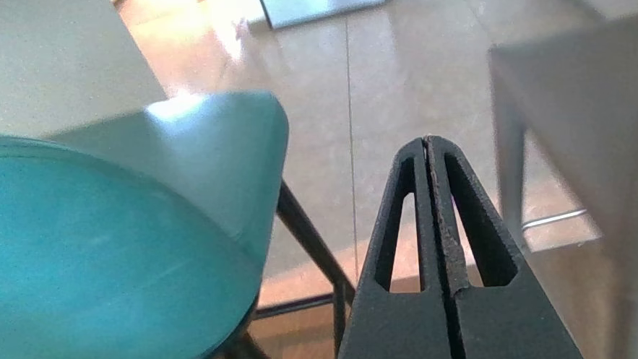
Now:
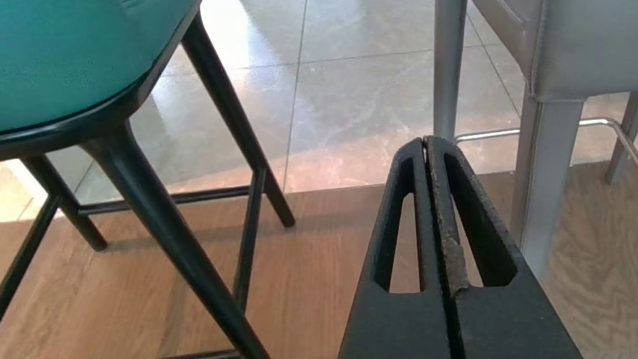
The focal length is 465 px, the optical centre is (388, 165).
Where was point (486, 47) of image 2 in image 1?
hidden
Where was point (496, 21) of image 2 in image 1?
[575, 196]
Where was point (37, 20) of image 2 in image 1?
[183, 303]
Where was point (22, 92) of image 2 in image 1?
[172, 353]
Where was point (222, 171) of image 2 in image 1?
[296, 266]
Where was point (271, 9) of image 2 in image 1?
[316, 82]
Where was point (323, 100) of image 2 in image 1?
[380, 177]
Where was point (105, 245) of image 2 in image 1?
hidden
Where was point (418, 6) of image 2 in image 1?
[458, 62]
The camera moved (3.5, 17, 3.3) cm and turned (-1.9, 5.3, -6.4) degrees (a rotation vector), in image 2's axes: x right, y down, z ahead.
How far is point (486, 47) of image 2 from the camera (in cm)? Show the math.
Same point in image 1: hidden, so can't triangulate
Depth by eye ~ 150.8 cm
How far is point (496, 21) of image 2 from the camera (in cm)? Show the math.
Same point in image 1: (575, 196)
Lens distortion: small
With the camera's turn undone = (575, 196) rotated by (1.9, -5.3, 6.4) degrees = (523, 197)
Parallax in y = 197 - 21 = 176 px
Pixels from centre = 197 - 165 = 32 px
Depth = (focal length * move down - pixels from centre * move ahead) / parallax = (465 * 17 - 32 * 3.3) / 176 = (7905 - 105.6) / 176 = 7799.4 / 176 = 44.3 cm
